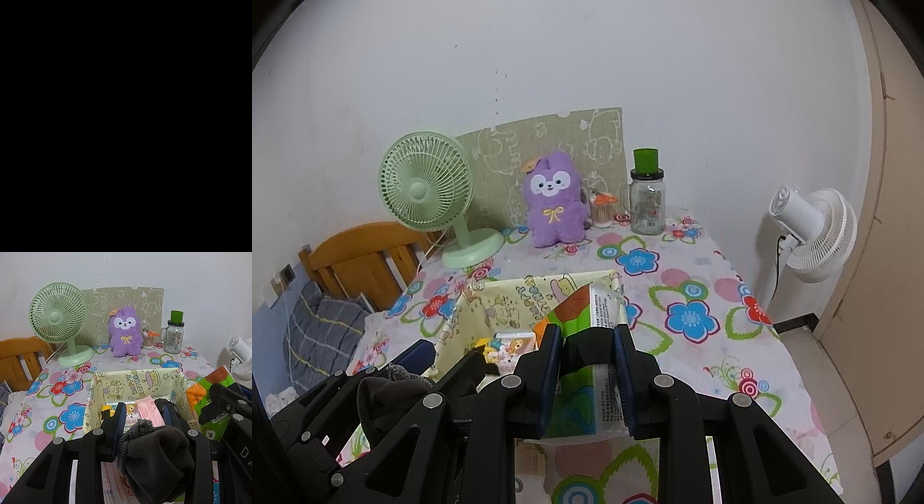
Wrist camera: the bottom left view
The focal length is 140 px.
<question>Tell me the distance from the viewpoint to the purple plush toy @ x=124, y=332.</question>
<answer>20.6 inches</answer>
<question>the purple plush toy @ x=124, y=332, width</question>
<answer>5.0 inches</answer>
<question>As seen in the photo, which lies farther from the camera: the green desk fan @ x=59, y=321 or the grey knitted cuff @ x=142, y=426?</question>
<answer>the green desk fan</answer>
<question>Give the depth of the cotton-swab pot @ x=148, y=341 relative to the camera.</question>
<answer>23.6 inches</answer>
